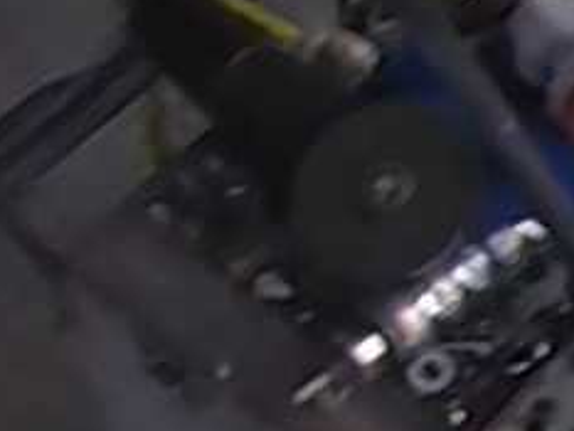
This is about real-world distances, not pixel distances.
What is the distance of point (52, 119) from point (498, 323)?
0.29 m

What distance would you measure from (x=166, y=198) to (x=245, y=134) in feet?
0.20

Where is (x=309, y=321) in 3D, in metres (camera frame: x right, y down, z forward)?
(0.012, 0.056, 0.769)

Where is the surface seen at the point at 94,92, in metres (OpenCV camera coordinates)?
(-0.114, -0.073, 0.881)

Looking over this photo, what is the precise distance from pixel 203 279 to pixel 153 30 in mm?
166

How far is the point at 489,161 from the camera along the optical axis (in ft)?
2.35

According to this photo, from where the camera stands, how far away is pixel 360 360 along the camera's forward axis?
0.72 meters

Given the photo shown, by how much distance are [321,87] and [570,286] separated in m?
0.19

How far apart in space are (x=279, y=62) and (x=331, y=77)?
0.03 m

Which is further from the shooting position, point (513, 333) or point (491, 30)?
point (491, 30)

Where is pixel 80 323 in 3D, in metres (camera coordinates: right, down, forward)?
(-0.278, 0.146, 1.992)

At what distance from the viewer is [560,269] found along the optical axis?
0.76m

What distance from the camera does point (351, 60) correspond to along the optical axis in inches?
33.53

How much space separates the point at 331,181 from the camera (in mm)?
742

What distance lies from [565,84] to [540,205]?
0.260 feet

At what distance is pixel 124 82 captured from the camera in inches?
35.03

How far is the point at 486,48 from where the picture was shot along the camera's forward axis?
844 mm

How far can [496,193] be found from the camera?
72.2 cm

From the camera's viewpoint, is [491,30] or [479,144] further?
[491,30]

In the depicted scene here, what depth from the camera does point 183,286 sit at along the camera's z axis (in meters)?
0.79
